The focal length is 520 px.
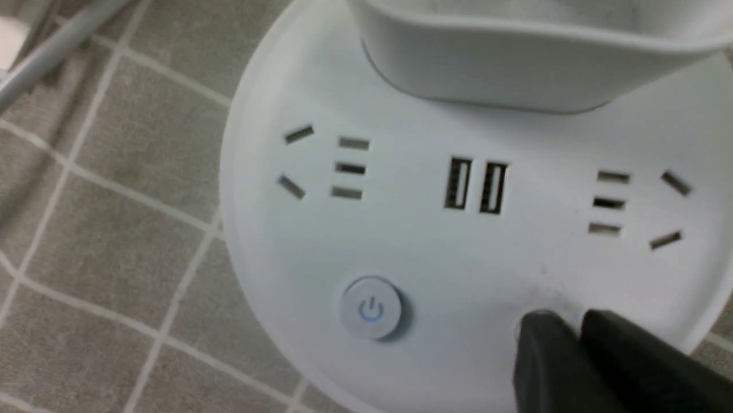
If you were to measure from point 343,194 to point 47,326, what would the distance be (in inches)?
4.41

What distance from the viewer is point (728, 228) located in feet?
0.42

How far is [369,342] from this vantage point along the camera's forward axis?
0.451ft

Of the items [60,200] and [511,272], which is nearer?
[511,272]

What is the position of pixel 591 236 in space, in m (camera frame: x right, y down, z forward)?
(0.057, 0.005, 0.131)

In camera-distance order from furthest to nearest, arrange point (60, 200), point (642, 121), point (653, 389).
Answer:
1. point (60, 200)
2. point (642, 121)
3. point (653, 389)

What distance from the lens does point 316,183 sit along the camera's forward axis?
0.449ft

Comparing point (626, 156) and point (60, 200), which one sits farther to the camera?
point (60, 200)

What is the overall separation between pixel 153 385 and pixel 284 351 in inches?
2.17

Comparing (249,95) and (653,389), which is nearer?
(653,389)

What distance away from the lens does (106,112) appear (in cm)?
16.6

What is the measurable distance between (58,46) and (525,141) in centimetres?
14.4

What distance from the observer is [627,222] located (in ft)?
0.43

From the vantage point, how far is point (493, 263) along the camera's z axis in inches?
5.25

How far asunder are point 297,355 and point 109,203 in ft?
0.26

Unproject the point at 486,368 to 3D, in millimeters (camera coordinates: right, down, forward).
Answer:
(31, 40, 135)

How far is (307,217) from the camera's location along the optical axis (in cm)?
13.7

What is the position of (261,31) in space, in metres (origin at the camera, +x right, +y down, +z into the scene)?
(-0.032, -0.057, 0.161)

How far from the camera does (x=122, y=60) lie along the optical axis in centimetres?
16.4

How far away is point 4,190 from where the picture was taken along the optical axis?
16.9cm

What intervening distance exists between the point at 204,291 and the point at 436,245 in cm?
7.9

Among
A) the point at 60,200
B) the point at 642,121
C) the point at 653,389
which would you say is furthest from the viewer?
the point at 60,200
